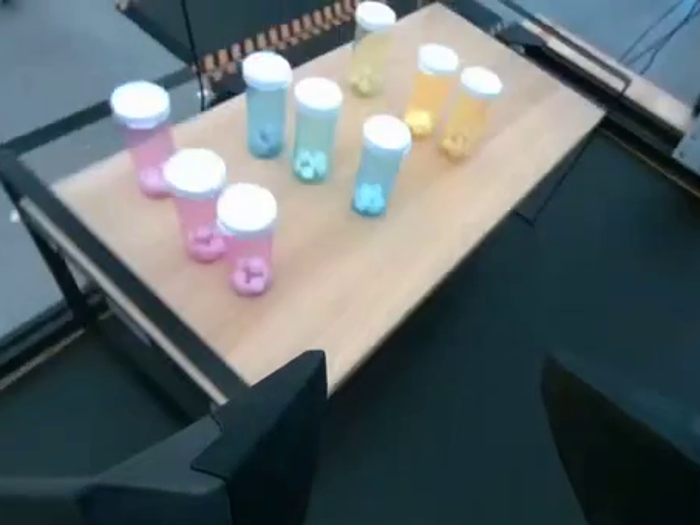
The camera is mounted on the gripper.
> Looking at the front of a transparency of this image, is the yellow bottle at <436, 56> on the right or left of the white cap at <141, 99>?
right
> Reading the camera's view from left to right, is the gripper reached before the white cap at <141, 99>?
no
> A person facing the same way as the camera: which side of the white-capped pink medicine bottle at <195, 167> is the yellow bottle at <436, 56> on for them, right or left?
right
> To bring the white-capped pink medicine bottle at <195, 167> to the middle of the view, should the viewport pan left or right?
left
